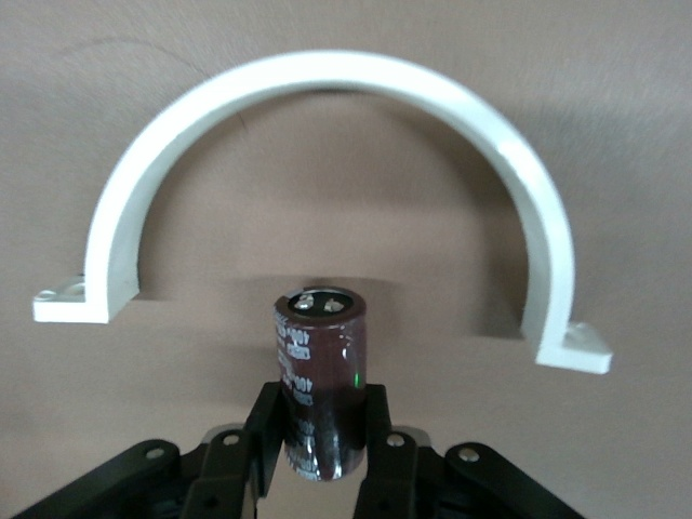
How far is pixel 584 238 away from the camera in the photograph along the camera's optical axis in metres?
0.156

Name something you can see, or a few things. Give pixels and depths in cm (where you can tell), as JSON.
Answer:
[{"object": "electrolytic capacitor", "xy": [320, 378], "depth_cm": 13.0}, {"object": "white half-ring clamp", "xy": [324, 75]}]

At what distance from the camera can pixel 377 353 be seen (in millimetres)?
171

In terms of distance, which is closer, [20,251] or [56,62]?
[56,62]

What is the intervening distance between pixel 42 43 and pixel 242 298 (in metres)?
0.105

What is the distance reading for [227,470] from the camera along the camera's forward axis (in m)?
0.099

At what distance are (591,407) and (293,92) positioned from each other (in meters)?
0.177

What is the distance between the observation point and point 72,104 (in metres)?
0.139

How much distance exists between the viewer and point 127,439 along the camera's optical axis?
7.26 inches

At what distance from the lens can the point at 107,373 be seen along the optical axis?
17.3cm

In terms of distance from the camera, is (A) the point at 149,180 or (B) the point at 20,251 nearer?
(A) the point at 149,180

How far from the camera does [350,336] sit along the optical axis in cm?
13.0

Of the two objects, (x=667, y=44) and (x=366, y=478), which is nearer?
(x=366, y=478)

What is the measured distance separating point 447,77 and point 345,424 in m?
0.119

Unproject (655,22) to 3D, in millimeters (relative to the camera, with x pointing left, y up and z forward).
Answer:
(-97, 77, 133)

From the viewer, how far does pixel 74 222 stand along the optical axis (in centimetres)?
15.2

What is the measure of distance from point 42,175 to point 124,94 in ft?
0.140

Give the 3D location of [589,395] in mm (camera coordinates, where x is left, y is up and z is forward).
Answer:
(-103, -56, 179)
